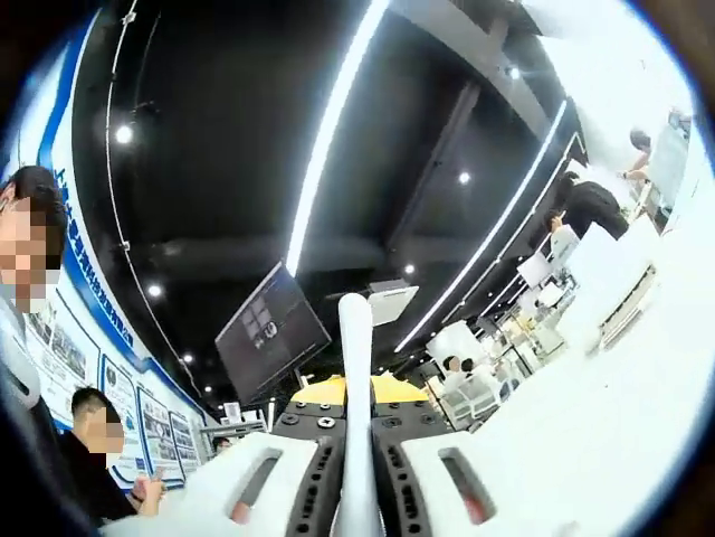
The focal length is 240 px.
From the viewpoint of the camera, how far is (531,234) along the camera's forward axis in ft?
15.534

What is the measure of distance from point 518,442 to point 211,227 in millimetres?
2667

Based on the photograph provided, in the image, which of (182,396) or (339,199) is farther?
(182,396)

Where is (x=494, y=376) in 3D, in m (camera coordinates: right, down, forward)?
(1.740, 1.334, 2.441)

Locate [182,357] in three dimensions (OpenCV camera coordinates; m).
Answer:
(-2.923, 1.414, 2.915)

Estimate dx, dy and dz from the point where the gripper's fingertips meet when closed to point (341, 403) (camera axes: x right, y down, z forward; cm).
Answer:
(-1.8, -0.5, -4.8)

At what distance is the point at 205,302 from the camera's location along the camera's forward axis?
8.381 feet

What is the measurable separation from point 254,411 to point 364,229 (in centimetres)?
408.2

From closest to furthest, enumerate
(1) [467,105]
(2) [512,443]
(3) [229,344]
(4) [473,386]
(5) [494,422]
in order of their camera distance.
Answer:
(2) [512,443], (5) [494,422], (3) [229,344], (1) [467,105], (4) [473,386]

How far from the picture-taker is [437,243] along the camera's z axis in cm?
357.4

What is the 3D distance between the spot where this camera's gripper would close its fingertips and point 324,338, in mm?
637

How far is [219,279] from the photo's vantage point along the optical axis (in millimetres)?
2424

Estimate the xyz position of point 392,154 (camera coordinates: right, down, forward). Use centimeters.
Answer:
(36.9, -127.1, 231.0)

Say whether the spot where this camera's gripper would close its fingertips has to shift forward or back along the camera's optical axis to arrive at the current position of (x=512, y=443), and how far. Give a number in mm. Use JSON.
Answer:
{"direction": "forward", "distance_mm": 192}

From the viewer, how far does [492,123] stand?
230.2 cm

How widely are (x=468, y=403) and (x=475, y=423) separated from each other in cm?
44.4

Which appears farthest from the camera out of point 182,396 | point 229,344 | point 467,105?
point 182,396

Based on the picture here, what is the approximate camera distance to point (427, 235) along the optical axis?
11.059ft

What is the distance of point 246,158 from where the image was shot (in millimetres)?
1773

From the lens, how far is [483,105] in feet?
6.820

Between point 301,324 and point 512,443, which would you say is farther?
point 301,324

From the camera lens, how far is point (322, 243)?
276.1cm

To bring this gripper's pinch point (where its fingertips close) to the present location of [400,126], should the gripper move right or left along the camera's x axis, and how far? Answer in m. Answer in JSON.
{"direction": "right", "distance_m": 0.426}

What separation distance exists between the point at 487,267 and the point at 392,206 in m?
3.441

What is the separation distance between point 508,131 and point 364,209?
251.5 centimetres

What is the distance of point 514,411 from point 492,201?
3.744m
